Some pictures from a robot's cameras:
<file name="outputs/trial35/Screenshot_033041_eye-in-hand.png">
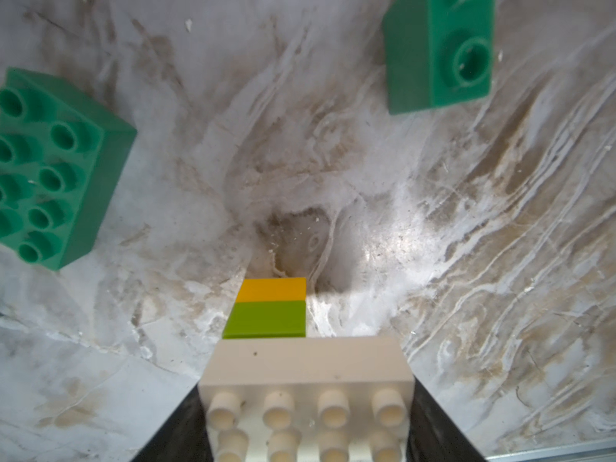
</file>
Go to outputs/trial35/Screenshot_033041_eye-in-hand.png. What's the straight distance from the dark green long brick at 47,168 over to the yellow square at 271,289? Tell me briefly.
Roughly 3.5 inches in a straight line.
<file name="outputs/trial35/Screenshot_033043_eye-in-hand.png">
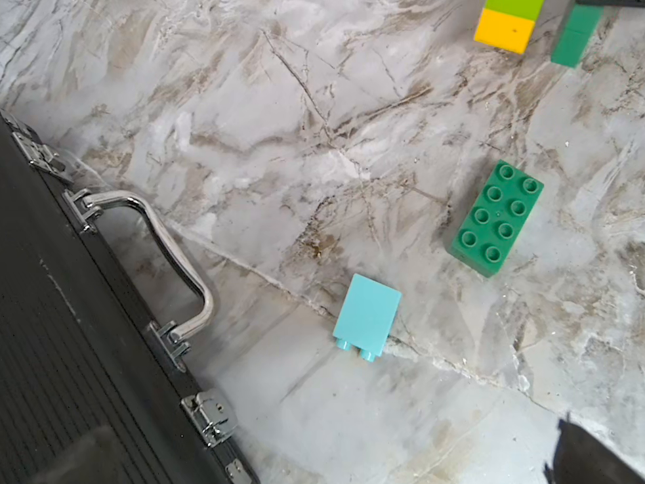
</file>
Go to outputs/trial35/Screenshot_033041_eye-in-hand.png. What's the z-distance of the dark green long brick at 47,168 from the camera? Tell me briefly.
Maybe 3.5 inches.
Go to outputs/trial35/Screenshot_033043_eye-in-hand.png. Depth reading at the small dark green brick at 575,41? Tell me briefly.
Maybe 10.2 inches.
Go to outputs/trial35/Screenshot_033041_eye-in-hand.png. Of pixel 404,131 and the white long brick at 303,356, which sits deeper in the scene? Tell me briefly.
The more distant is pixel 404,131.
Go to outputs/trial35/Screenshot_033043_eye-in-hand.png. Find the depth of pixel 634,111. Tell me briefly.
I'd say 11.7 inches.
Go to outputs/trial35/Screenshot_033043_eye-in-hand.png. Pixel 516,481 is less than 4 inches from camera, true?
no
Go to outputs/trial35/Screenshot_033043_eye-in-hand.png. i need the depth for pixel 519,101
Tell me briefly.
That's 12.1 inches.
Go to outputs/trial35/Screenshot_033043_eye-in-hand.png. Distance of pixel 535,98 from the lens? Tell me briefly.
Its depth is about 12.1 inches.
